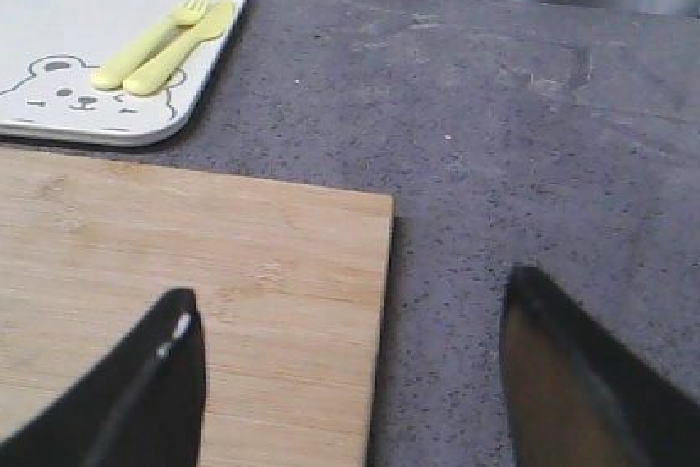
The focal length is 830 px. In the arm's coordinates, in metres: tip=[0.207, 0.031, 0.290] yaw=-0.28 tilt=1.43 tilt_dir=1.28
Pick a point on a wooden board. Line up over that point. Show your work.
Wooden board: at (60, 320)
Going straight down, the gripper lands: below the picture
Error right in the picture ≈ -0.116 m
Error up in the picture ≈ 0.174 m
Picture right, in the arm's axes = (cos(yaw), sin(yaw)) = (cos(-0.28), sin(-0.28)) = (0.961, -0.276)
Picture up, in the arm's axes = (-sin(yaw), cos(yaw)) = (0.276, 0.961)
Move = error right · picture right + error up · picture up = -0.116 · (0.961, -0.276) + 0.174 · (0.276, 0.961) = (-0.063, 0.199) m
New position = tip + move = (0.207, 0.031) + (-0.063, 0.199) = (0.144, 0.230) m
Length of the move = √((-0.063)² + 0.199²) = 0.209 m
Lined up before moving (within 0.02 m)? 0.209 ≥ 0.02, so no
